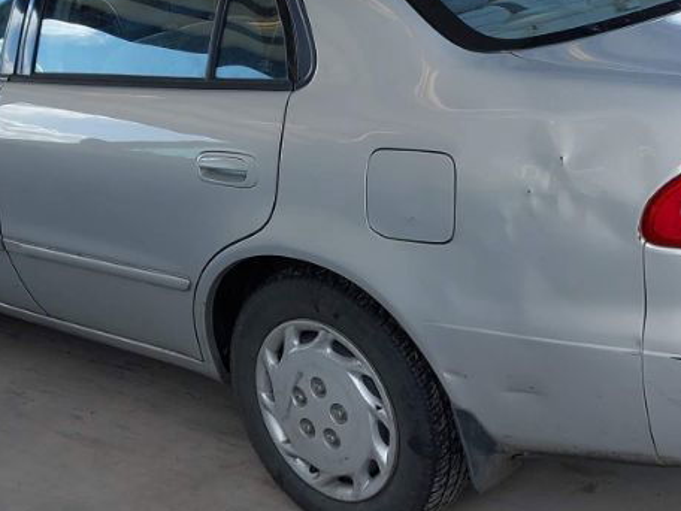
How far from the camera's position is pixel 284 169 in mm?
2721

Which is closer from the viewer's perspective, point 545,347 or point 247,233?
point 545,347

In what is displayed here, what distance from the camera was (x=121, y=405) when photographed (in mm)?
3870

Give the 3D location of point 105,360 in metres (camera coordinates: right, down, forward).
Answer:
(-0.78, 0.35, 4.20)

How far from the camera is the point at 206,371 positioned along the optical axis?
3209 millimetres

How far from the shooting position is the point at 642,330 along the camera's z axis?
2270 mm

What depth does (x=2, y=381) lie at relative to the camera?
13.6 feet

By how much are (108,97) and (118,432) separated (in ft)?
3.52

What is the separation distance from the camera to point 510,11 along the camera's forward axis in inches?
105

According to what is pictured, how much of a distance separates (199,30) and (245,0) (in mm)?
158

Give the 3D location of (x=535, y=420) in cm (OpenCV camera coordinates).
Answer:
(39, 33, 251)

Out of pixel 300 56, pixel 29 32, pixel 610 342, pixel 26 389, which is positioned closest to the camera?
pixel 610 342

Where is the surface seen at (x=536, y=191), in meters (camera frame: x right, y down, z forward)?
(0.37, -0.12, 2.32)

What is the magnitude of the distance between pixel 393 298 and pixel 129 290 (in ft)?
3.10

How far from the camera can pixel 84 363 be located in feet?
13.8

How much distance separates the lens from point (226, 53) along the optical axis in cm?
290

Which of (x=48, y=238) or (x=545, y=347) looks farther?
(x=48, y=238)

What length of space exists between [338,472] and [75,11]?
1.39 m

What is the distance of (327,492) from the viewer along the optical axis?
3011 millimetres

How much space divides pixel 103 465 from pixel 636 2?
1907 millimetres

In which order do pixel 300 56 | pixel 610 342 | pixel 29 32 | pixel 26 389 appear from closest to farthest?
pixel 610 342
pixel 300 56
pixel 29 32
pixel 26 389

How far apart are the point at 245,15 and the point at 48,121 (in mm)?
698

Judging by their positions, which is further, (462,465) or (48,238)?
(48,238)
